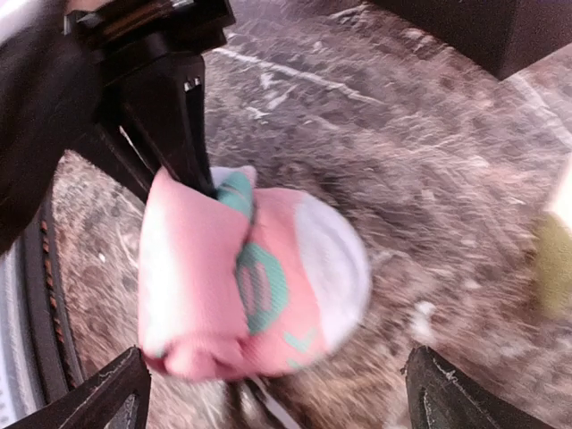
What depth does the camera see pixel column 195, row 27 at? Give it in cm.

Around 8.5 centimeters

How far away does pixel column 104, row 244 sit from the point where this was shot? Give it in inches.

Around 7.0 inches

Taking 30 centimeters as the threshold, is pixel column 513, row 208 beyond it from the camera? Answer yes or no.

No

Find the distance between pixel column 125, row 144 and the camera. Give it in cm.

Around 11.0 centimeters

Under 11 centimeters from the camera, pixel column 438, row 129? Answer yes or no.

No

